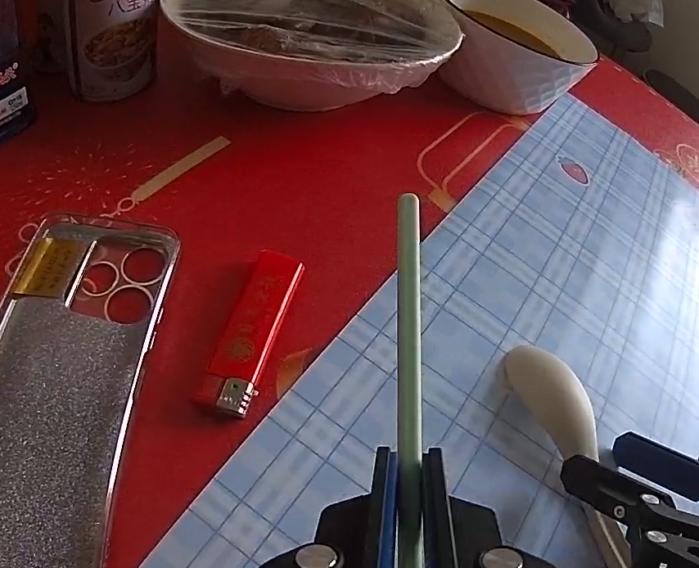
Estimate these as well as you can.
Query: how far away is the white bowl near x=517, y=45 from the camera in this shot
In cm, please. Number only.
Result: 31.3
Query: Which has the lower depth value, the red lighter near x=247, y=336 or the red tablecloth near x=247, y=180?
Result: red lighter
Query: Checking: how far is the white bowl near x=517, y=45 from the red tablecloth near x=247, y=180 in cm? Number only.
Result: 20.7
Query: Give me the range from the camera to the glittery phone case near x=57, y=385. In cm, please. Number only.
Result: 18.2
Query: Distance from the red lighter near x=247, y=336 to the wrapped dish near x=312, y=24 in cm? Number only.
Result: 18.4
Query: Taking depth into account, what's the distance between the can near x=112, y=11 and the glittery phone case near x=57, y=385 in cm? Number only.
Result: 21.0
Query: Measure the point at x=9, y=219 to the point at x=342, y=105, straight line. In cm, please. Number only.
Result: 21.6
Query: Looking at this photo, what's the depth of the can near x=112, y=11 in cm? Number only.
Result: 24.2
